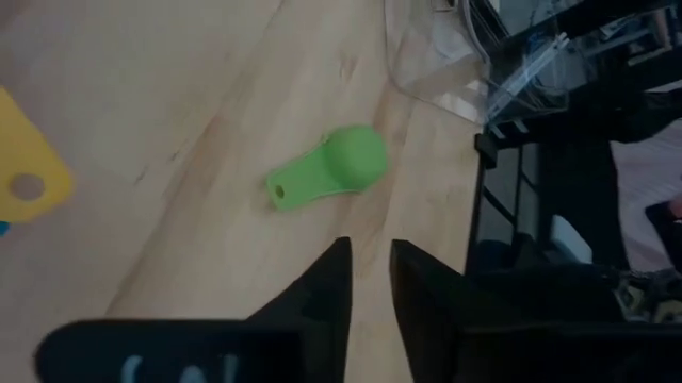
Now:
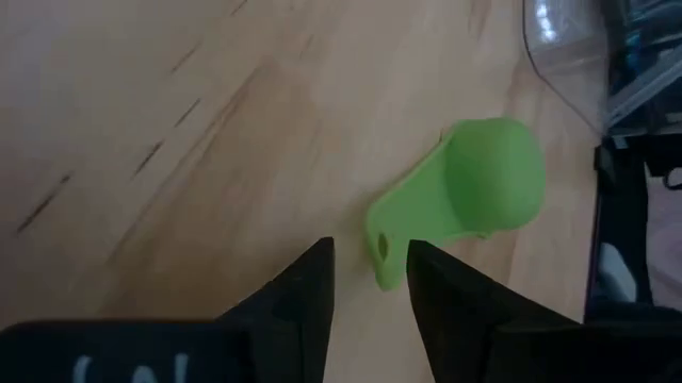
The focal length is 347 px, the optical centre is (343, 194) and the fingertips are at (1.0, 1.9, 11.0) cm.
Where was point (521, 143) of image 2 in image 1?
[366, 140]
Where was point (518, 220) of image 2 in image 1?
[366, 182]
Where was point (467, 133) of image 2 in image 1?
[336, 137]
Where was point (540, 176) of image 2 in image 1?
[380, 157]
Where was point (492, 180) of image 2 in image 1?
[346, 161]
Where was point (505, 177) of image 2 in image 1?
[353, 159]
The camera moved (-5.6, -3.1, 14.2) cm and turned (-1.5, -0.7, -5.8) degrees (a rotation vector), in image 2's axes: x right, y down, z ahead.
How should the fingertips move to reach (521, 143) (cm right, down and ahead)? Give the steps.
Match in image 1: (366, 140)
Lens distortion: small
Without the rotation = (366, 140) rotated by (1.5, 0.7, 5.8) degrees = (376, 133)
Shift in x = 376 − 521 = -145 px
Pixels from centre = 376 − 343 = 33 px
Depth = (focal length × move right − pixels from centre × move ahead) ÷ shift = (347 × (-5.6) − 33 × 14.2) ÷ (-145) = (-1943.2 − 468.6) ÷ (-145) = -2411.8 ÷ (-145) = 16.6 cm
Right of the camera = (x − centre x) × depth ÷ focal length = (521 − 343) × 16.6 ÷ 347 = 8.5 cm
Down from the camera = (y − centre y) × depth ÷ focal length = (143 − 194) × 16.6 ÷ 347 = -2.4 cm
From the fingertips = (right, down, depth) − fingertips = (8.5, -2.4, 16.6) − (1.0, 1.9, 11.0) = (7.5, -4.3, 5.6) cm
Would closing now pinch that exact spot? no
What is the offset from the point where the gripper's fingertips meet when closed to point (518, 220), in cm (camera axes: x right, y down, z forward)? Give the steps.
Match in image 1: (366, 182)
Lens distortion: small
Without the rotation = (366, 182) rotated by (1.5, 0.7, 5.8) degrees = (372, 176)
Shift in x = 372 − 518 = -146 px
Pixels from centre = 372 − 343 = 29 px
Depth = (focal length × move right − pixels from centre × move ahead) ÷ shift = (347 × (-5.6) − 29 × 14.2) ÷ (-146) = (-1943.2 − 411.8) ÷ (-146) = -2355 ÷ (-146) = 16.1 cm
Right of the camera = (x − centre x) × depth ÷ focal length = (518 − 343) × 16.1 ÷ 347 = 8.1 cm
Down from the camera = (y − centre y) × depth ÷ focal length = (220 − 194) × 16.1 ÷ 347 = 1.2 cm
From the fingertips = (right, down, depth) − fingertips = (8.1, 1.2, 16.1) − (1.0, 1.9, 11.0) = (7.1, -0.7, 5.1) cm
Would closing now pinch that exact spot? no
